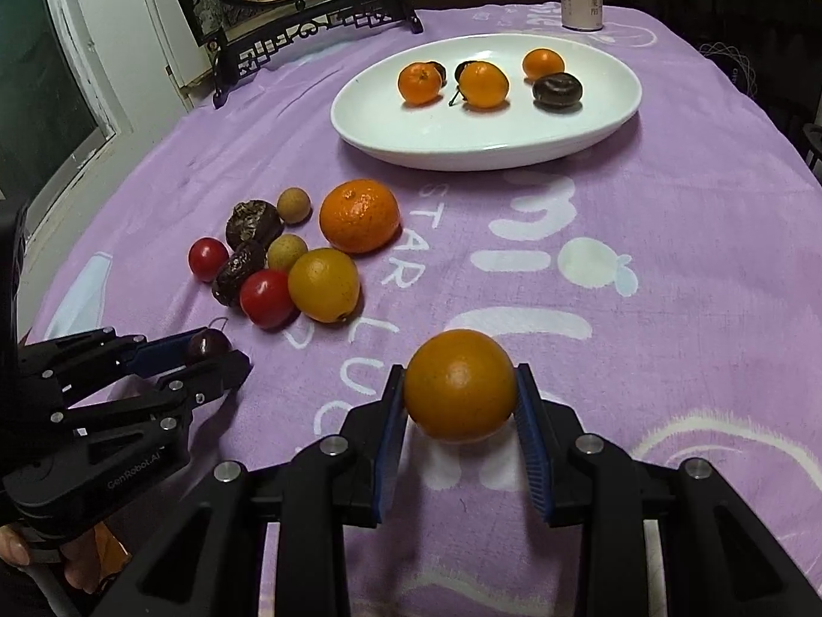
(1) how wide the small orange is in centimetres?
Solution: 3.3 cm
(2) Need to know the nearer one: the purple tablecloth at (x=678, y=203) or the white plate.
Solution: the purple tablecloth
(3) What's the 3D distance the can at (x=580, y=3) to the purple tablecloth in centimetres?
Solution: 42.3 cm
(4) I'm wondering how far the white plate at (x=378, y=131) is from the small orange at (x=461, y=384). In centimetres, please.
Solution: 24.4 cm
